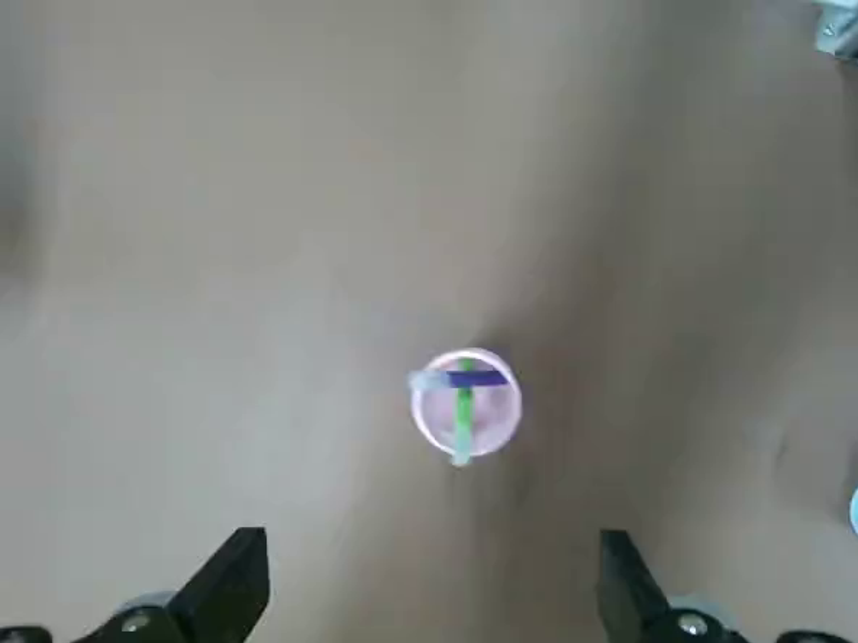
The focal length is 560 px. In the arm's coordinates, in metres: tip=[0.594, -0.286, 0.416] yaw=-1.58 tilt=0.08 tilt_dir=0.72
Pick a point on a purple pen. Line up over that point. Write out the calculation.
Purple pen: pixel (476, 380)
Where the gripper would land: (485, 382)
Error right in the image ≈ -0.008 m
Error up in the image ≈ 0.003 m
Image right, in the arm's axes = (cos(yaw), sin(yaw)) = (cos(-1.58), sin(-1.58)) = (-0.009, -1.000)
Image up, in the arm's axes = (-sin(yaw), cos(yaw)) = (1.000, -0.009)
Move = error right × image right + error up × image up = -0.008 × (-0.009, -1.000) + 0.003 × (1.000, -0.009) = (0.003, 0.008) m
Goal = tip + move = (0.594, -0.286) + (0.003, 0.008) = (0.597, -0.278) m
Distance to move = √(0.003² + 0.008²) = 0.009 m
Lined up before the move (within 0.02 m)? 0.009 < 0.02, so yes
